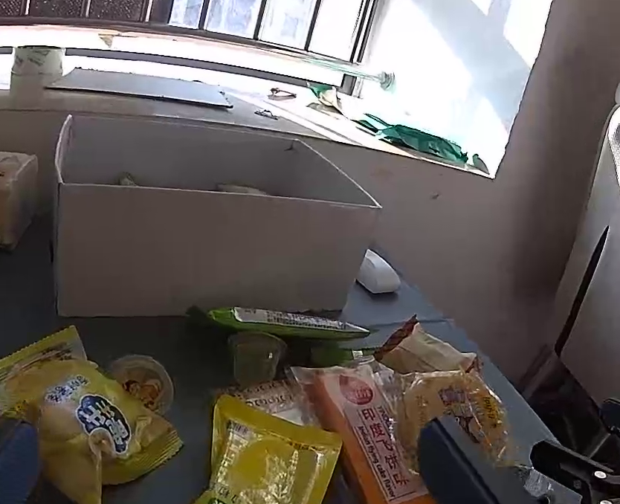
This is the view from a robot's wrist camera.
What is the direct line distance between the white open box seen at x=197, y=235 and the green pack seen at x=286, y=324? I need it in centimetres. Roughly 9.9 centimetres
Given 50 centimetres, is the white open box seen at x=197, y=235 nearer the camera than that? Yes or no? Yes
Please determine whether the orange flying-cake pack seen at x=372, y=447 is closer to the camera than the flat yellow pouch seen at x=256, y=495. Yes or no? No
